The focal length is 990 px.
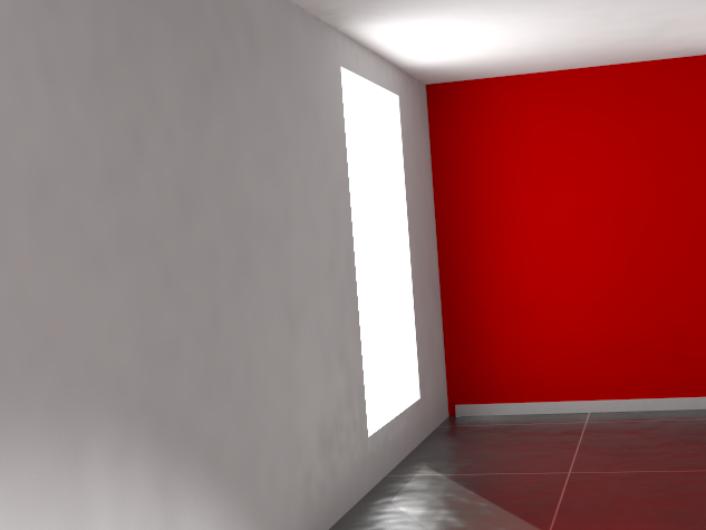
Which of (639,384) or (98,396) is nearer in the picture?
(98,396)

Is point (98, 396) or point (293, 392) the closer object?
point (98, 396)

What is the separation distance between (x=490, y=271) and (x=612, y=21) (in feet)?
7.87

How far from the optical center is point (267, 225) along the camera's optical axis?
4.40 metres

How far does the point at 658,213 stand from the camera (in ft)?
23.7

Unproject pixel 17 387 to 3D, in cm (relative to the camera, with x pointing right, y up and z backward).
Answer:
(-88, -32, -266)

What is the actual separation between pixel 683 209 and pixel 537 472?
8.50ft

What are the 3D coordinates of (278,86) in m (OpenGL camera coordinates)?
(-0.34, 0.82, -4.65)

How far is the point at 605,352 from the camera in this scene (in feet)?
24.2

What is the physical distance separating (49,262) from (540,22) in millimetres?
3719

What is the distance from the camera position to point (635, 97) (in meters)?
7.24

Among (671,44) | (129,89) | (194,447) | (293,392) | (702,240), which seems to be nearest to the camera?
(129,89)

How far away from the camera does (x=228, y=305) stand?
395cm

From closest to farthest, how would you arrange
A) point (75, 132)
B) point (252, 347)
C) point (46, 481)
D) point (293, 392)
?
point (46, 481) < point (75, 132) < point (252, 347) < point (293, 392)

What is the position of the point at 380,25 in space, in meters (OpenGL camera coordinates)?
(0.16, 1.32, -5.54)

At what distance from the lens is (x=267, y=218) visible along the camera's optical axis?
14.5ft

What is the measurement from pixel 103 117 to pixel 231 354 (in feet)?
3.81

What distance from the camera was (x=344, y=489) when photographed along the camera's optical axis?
5.16 metres

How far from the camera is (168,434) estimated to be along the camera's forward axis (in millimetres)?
3420

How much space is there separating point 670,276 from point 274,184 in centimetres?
384

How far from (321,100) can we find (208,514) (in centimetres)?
241

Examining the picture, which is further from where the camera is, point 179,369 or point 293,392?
point 293,392

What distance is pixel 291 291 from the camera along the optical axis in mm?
4631
